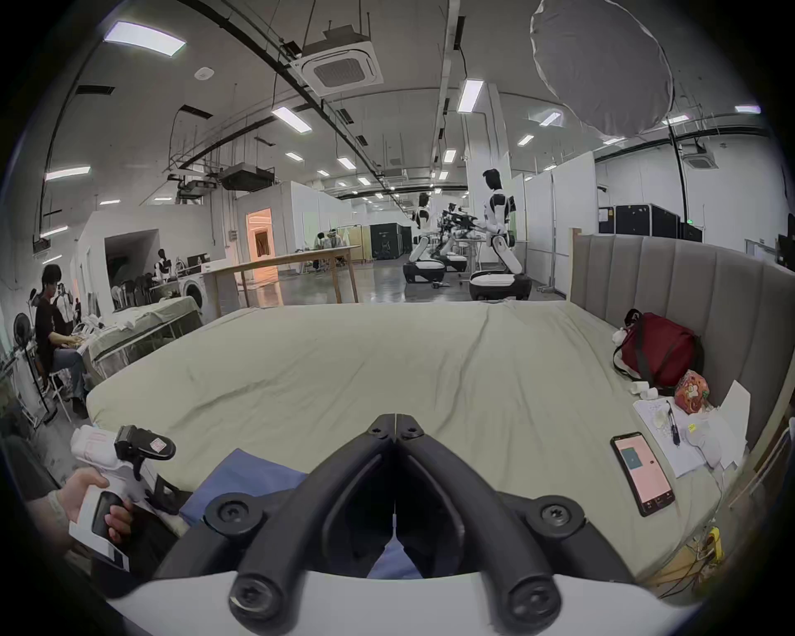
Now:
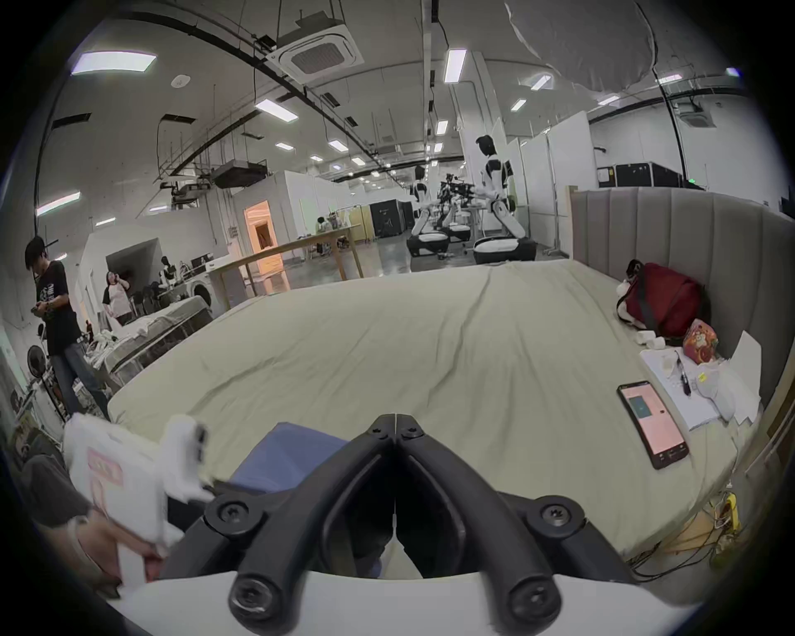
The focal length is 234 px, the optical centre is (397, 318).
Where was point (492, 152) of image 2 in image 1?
[498, 186]
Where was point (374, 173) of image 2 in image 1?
[378, 194]
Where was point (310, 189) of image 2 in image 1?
[313, 202]
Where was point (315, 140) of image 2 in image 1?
[325, 155]
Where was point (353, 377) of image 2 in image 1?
[350, 413]
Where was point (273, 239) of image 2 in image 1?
[271, 248]
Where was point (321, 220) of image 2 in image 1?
[320, 235]
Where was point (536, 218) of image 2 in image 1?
[533, 255]
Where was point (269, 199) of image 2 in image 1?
[272, 208]
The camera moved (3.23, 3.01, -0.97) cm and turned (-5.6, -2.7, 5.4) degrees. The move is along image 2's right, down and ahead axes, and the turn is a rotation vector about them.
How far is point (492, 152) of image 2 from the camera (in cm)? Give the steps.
Same point in image 1: (498, 186)
Lens distortion: too large to triangulate
Depth ~ 200.4 cm
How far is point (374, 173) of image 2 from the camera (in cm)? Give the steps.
Same point in image 1: (378, 194)
Lens distortion: too large to triangulate
Depth ~ 742.7 cm
